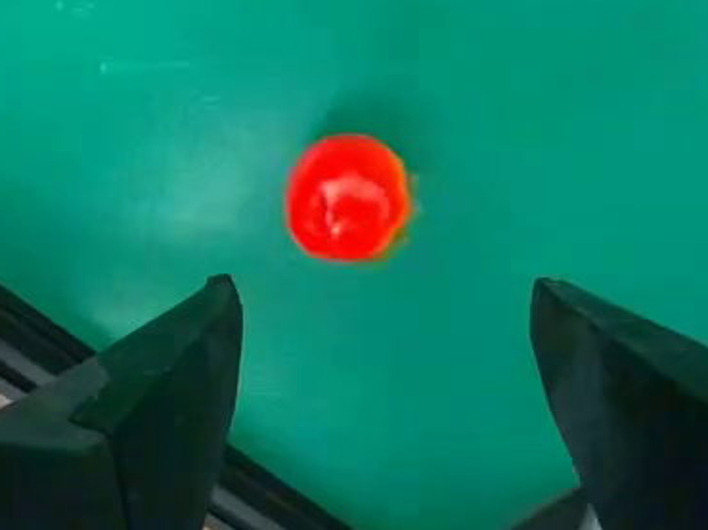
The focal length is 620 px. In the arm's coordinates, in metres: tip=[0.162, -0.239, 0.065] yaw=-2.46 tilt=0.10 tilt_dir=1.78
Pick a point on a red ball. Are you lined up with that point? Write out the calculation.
Red ball: pixel (347, 198)
Going straight down, the gripper lands at: (384, 204)
Error right in the picture: about -0.008 m
Error up in the picture: about 0.001 m
Picture right, in the arm's axes = (cos(yaw), sin(yaw)) = (cos(-2.46), sin(-2.46)) = (-0.777, -0.630)
Picture up, in the arm's axes = (-sin(yaw), cos(yaw)) = (0.630, -0.777)
Move = error right * picture right + error up * picture up = -0.008 * (-0.777, -0.630) + 0.001 * (0.630, -0.777) = (0.007, 0.004) m
Goal = tip + move = (0.162, -0.239) + (0.007, 0.004) = (0.169, -0.235) m
Length of the move = sqrt(0.007^2 + 0.004^2) = 0.008 m
Lined up (within 0.02 m)? 0.008 < 0.02, so yes
